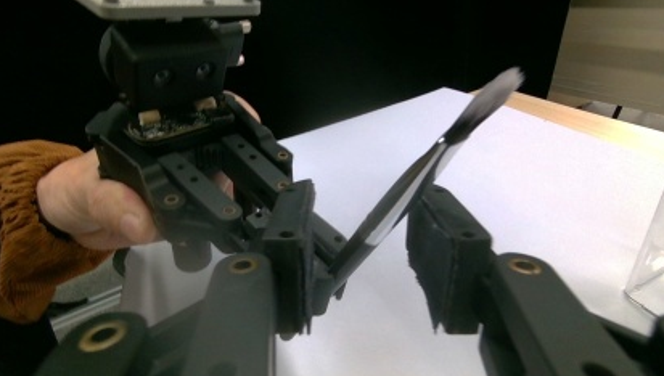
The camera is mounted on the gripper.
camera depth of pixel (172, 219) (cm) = 12.9
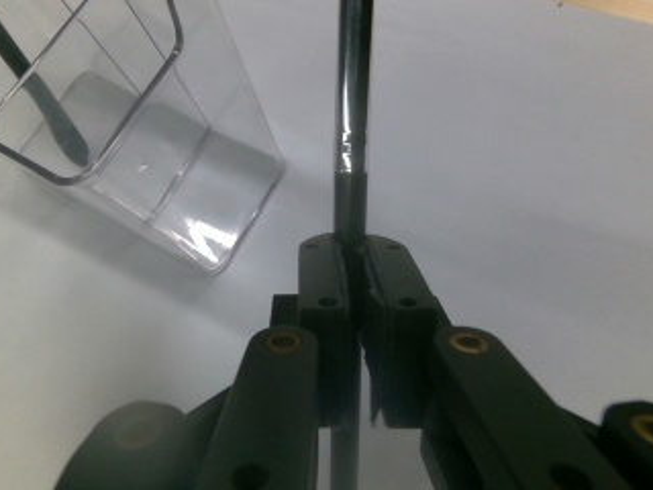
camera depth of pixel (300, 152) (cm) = 18.7
